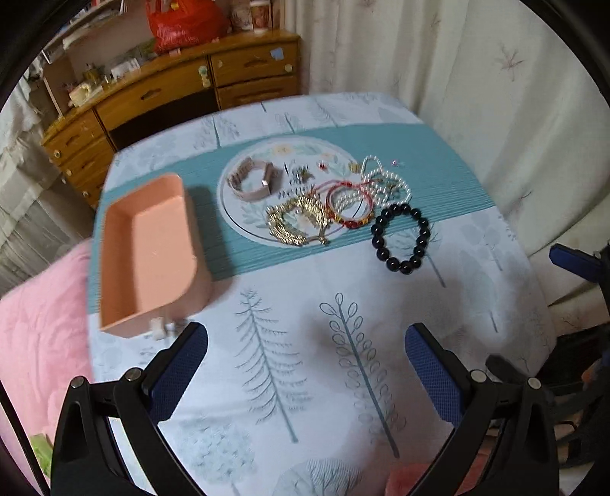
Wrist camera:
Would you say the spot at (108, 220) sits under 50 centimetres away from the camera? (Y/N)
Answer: Y
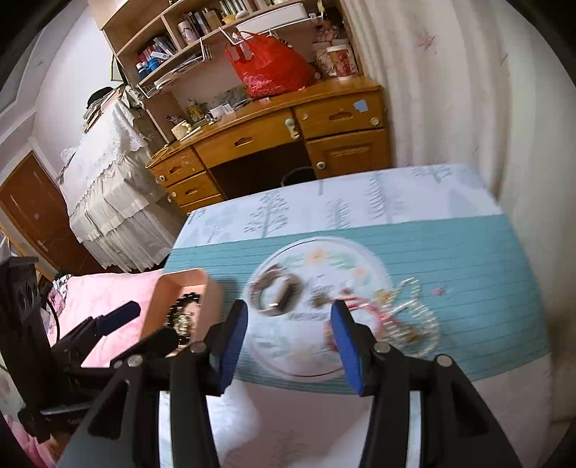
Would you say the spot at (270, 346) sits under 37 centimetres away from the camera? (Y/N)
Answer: Y
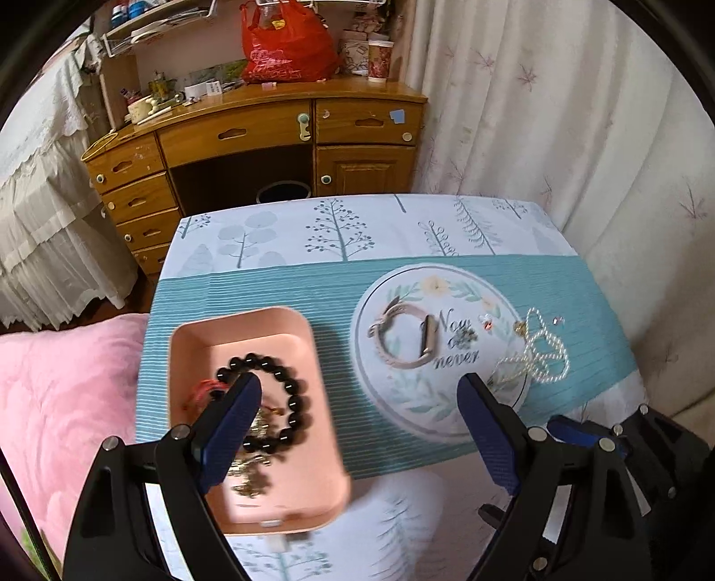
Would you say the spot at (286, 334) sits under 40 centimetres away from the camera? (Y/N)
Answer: Y
